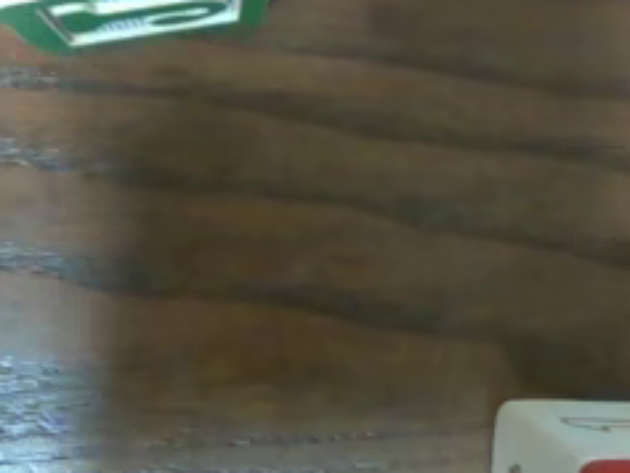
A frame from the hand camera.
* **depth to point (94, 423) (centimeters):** 12.0
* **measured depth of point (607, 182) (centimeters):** 12.6
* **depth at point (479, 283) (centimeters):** 12.5
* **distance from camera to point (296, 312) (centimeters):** 12.2
